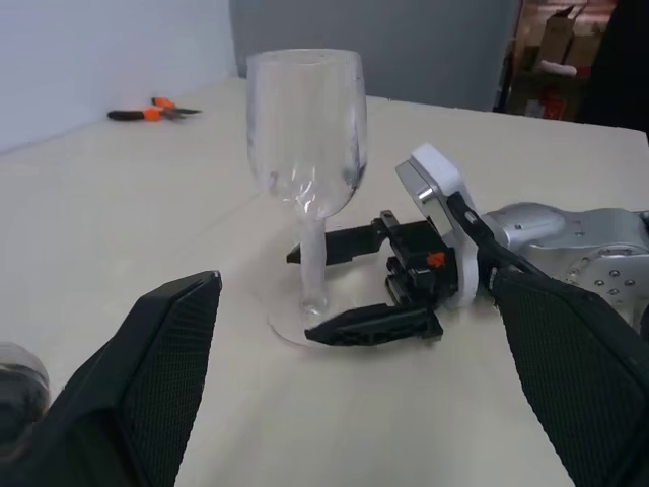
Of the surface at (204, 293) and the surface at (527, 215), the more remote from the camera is the surface at (527, 215).
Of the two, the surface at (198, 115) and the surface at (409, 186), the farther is the surface at (198, 115).
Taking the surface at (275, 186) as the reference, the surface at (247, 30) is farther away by 0.634 m.
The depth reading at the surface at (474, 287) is 0.264 m.
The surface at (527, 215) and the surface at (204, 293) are 0.246 m apart.
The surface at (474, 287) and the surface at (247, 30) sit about 0.813 m from each other.
